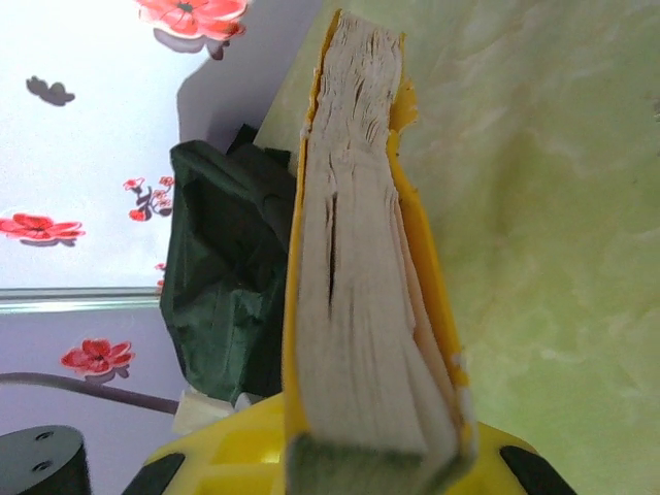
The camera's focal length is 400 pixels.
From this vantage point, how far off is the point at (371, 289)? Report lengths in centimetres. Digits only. 6.2
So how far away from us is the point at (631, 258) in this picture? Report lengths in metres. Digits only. 0.166
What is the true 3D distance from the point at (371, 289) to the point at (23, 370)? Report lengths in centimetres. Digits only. 84.6
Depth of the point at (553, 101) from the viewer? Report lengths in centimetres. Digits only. 19.6
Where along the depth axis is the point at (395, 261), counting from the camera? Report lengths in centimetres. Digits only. 6.6
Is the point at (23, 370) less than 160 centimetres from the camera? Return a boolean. True
